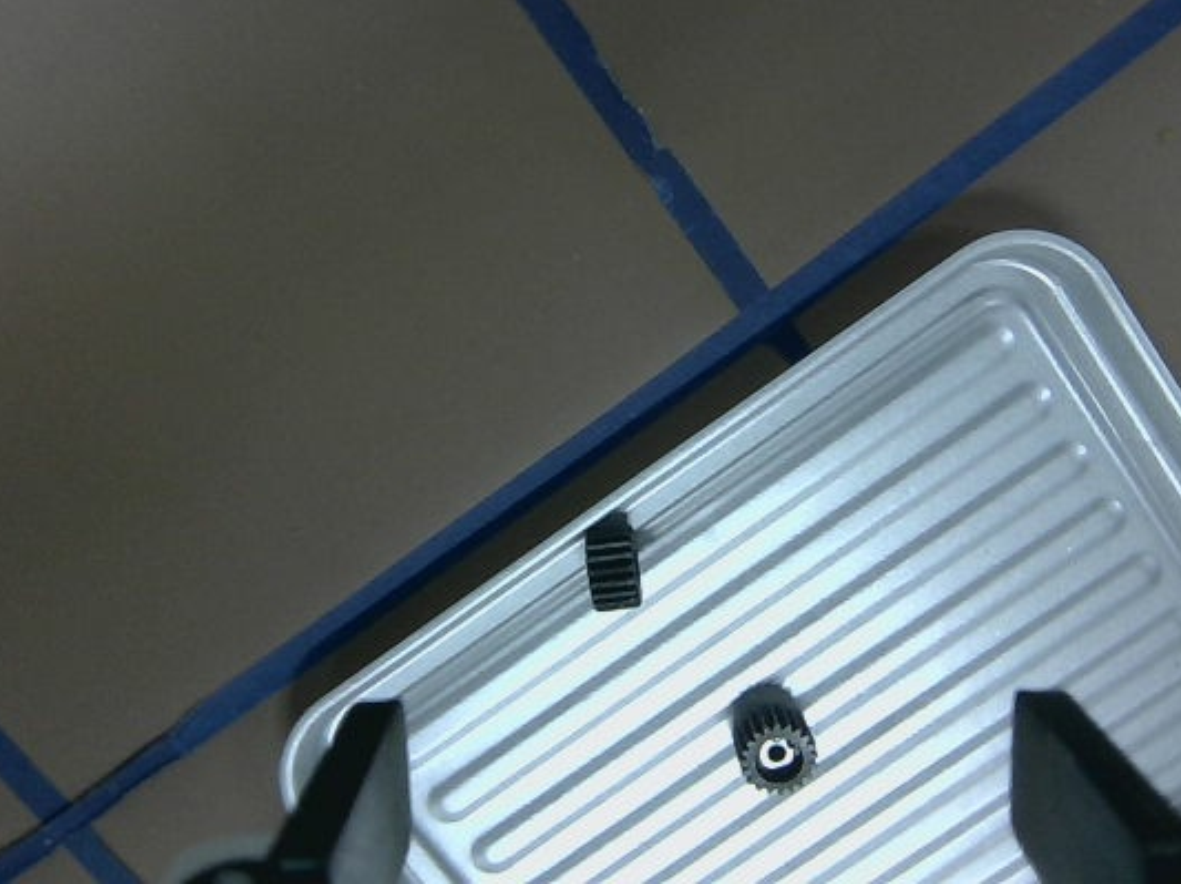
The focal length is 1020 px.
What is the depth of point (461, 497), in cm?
27.7
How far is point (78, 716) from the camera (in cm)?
28.1
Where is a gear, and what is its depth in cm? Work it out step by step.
Position in the image: (772, 738)
Endpoints: (735, 749), (808, 728)
Size in the image = √((808 − 735)² + (749 − 728)²) = 76 px
True size ≈ 2.0 cm
Distance from the camera = focal length × true size ÷ size in the image = 1020 × 2.0 ÷ 76 = 26.8 cm
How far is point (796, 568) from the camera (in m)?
0.281
